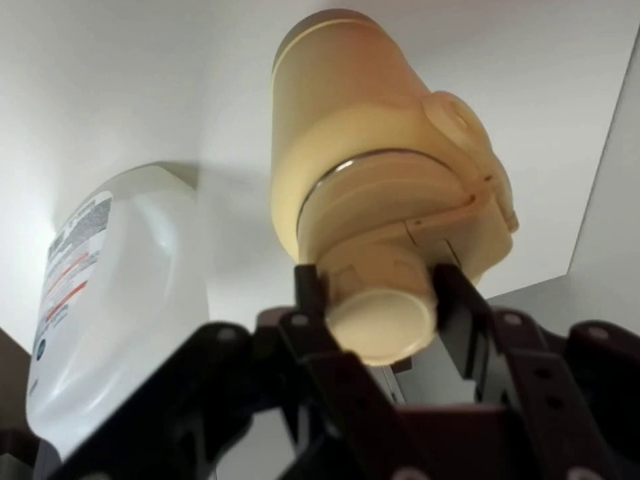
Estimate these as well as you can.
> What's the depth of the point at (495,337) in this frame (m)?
0.121 m
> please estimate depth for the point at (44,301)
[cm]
41.7 cm
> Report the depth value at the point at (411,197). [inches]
6.8 in
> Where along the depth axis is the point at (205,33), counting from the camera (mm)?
397 mm
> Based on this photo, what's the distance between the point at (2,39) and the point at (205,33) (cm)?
15.4 cm
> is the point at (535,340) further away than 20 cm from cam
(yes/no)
No
